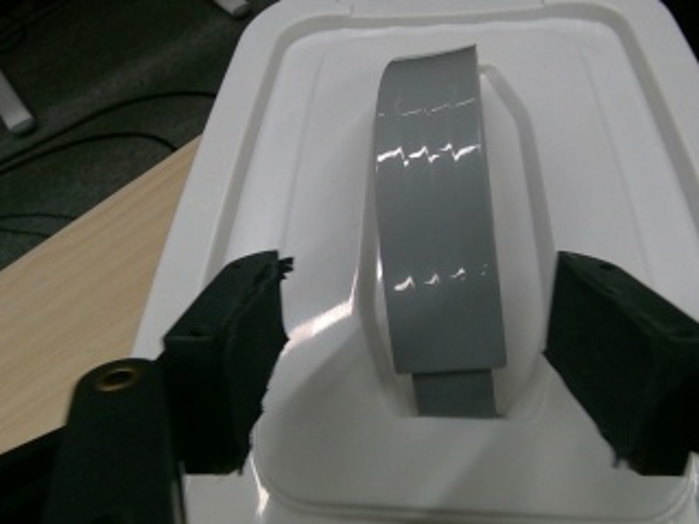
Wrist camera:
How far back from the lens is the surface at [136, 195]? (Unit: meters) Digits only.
0.3
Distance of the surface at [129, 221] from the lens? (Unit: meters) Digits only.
0.3
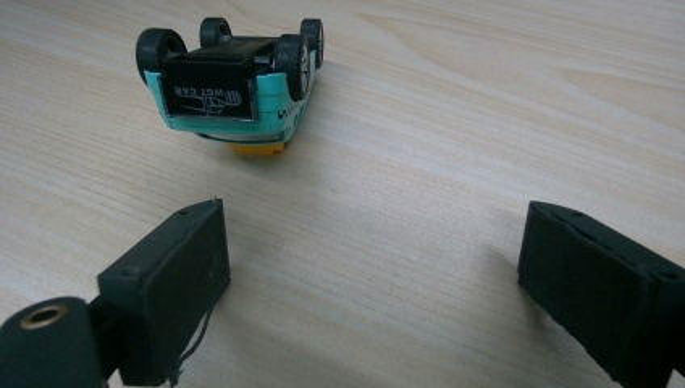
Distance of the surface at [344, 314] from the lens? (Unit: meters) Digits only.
0.1
